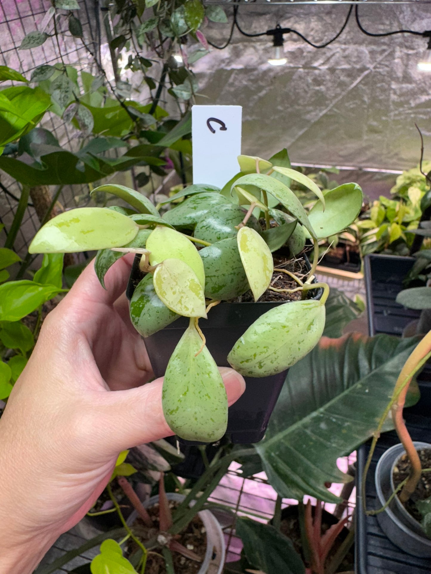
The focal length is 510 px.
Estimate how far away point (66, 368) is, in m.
0.288
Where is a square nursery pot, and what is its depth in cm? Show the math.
Position in the image: (219, 347)
Opposite edges: (138, 256), (269, 419)
Size in pixels = √((269 − 138)² + (419 − 256)²) = 209 px
Actual size ≈ 10.8 cm
Depth = focal length × actual size / size in pixels = 510 × 10.8 / 209 = 26.4 cm
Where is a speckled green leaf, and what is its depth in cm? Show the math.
Position in the image: (195, 392)
Opposite edges: (187, 329), (203, 441)
Size in pixels = √((203 − 187)² + (441 − 329)²) = 113 px
Actual size ≈ 4.3 cm
Depth = focal length × actual size / size in pixels = 510 × 4.3 / 113 = 19.4 cm
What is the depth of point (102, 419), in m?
0.265
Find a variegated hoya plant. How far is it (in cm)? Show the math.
Position in the image: (214, 274)
Opposite edges: (131, 310), (361, 205)
Size in pixels = √((361 − 131)² + (310 − 205)²) = 253 px
Actual size ≈ 10.2 cm
Depth = focal length × actual size / size in pixels = 510 × 10.2 / 253 = 20.6 cm
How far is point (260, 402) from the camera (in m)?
0.295
